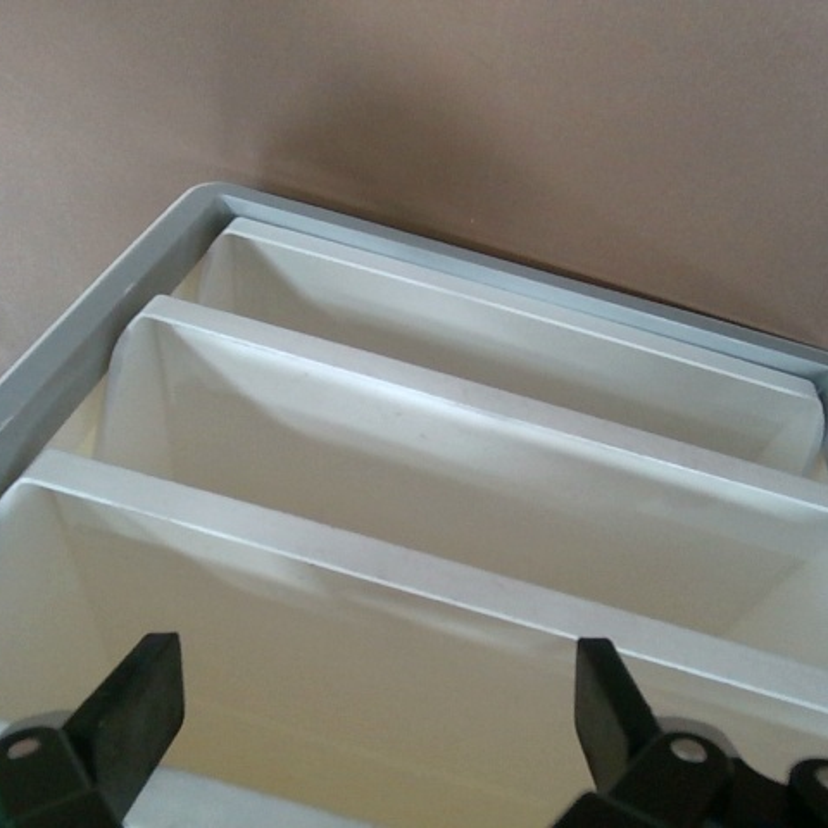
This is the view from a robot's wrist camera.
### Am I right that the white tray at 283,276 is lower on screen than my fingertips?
Nope

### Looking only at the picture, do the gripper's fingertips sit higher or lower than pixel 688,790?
Higher

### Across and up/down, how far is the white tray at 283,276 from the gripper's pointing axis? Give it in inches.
Left by 1.8 inches / up by 4.4 inches

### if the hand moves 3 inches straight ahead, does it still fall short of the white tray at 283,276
Yep

